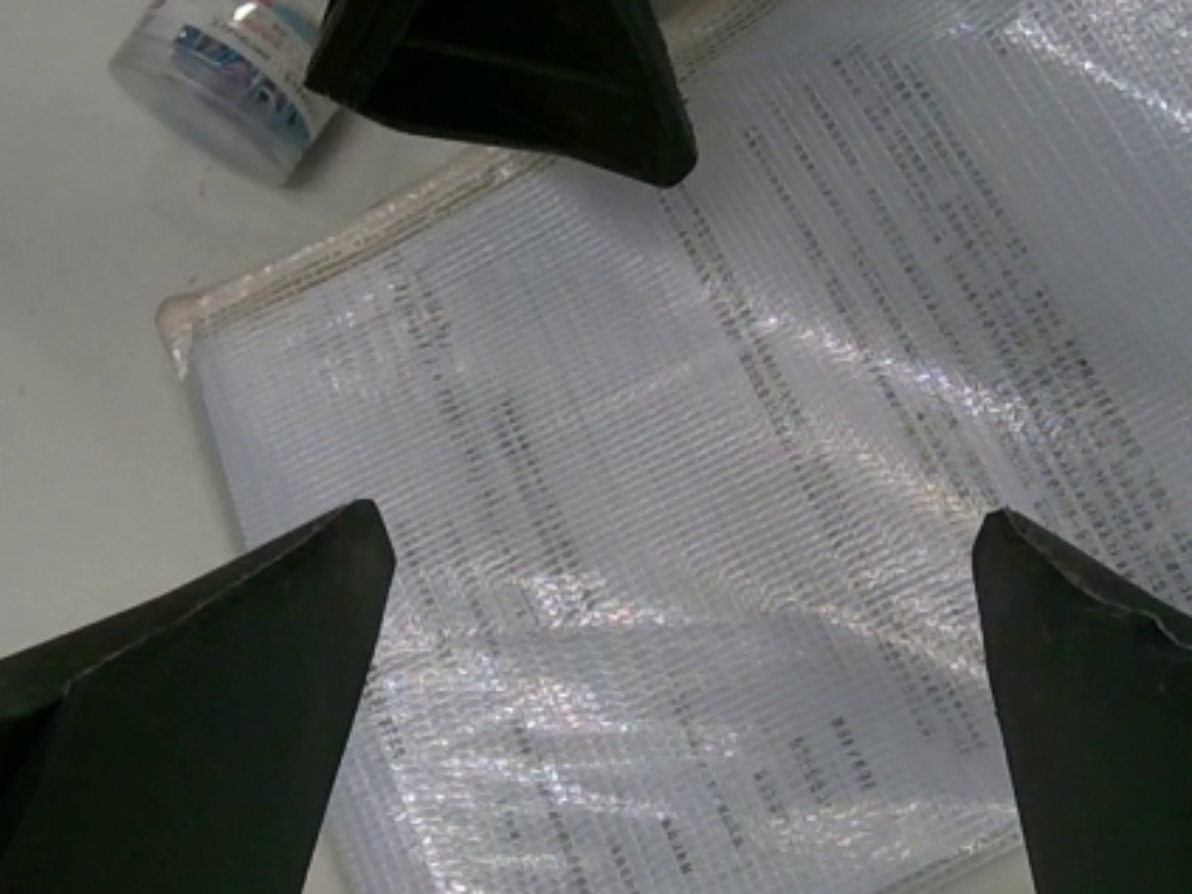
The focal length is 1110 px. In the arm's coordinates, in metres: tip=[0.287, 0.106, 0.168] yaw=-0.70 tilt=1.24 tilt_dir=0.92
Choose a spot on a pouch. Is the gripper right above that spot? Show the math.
Pouch: pixel (951, 339)
Spot straight below the gripper: (775, 664)
Gap right in the image ≈ 0.047 m
Gap up in the image ≈ 0.079 m
Image right, in the arm's axes = (cos(yaw), sin(yaw)) = (cos(-0.70), sin(-0.70)) = (0.765, -0.644)
Image up, in the arm's axes = (-sin(yaw), cos(yaw)) = (0.644, 0.765)
Move = gap right × image right + gap up × image up = 0.047 × (0.765, -0.644) + 0.079 × (0.644, 0.765) = (0.087, 0.030) m
Target = tip + move = (0.287, 0.106) + (0.087, 0.030) = (0.374, 0.136) m
Distance to move = √(0.087² + 0.030²) = 0.092 m
Lined up (within 0.02 m)? 0.092 ≥ 0.02, so no
